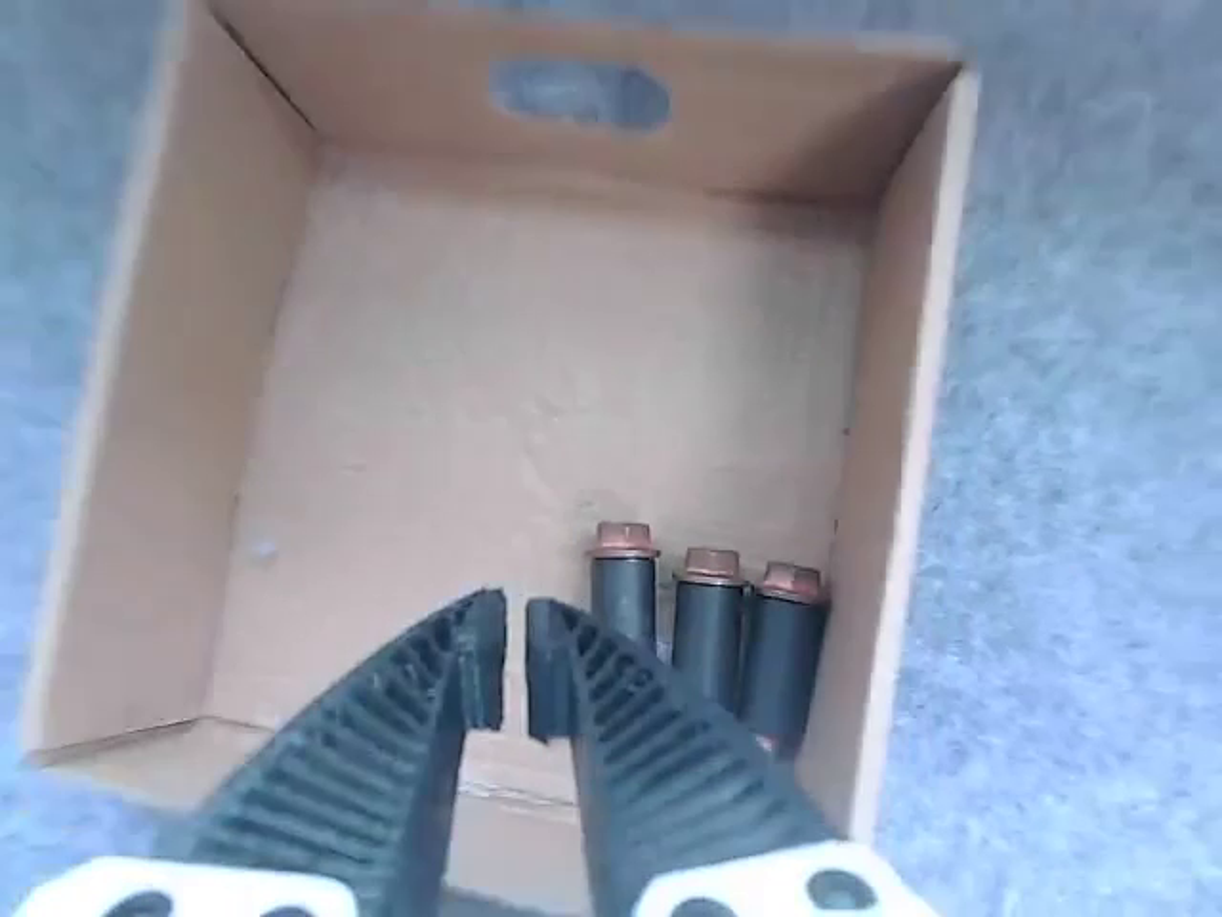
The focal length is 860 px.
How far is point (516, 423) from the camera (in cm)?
26.4
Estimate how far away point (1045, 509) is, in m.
0.234
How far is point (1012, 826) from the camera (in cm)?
23.1
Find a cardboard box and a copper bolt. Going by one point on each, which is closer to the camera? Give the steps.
Cardboard box: pixel (426, 329), depth: about 27.2 cm
Copper bolt: pixel (621, 539), depth: about 23.9 cm
Compare the depths: 23.9 < 27.2
Closer: copper bolt
